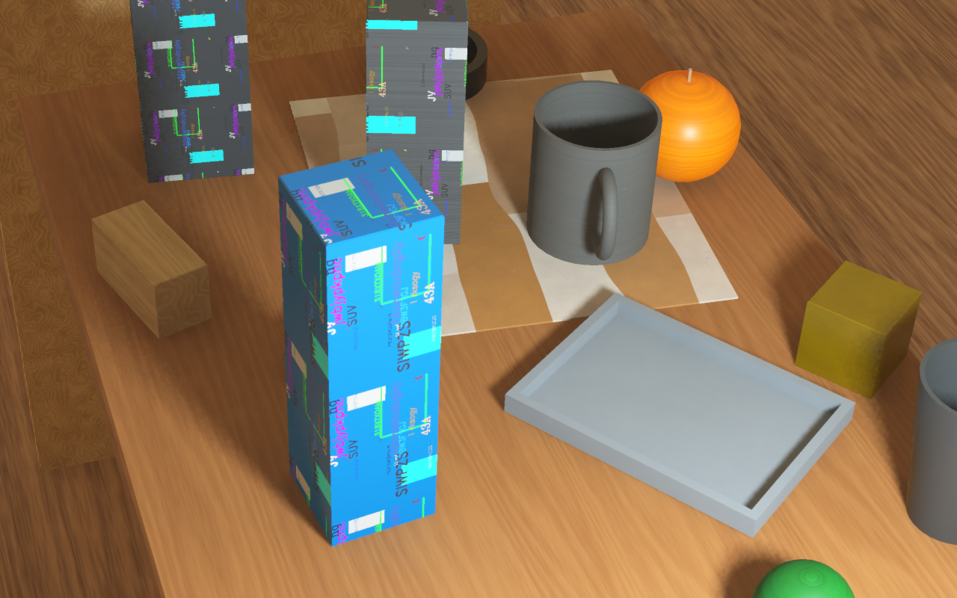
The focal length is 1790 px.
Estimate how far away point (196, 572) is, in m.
1.004
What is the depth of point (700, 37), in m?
2.835
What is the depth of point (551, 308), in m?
1.196
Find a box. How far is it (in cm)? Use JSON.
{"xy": [362, 341], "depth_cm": 93.7}
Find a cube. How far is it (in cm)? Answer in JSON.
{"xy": [857, 329], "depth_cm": 111.5}
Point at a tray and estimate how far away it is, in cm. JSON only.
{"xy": [682, 412], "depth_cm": 111.6}
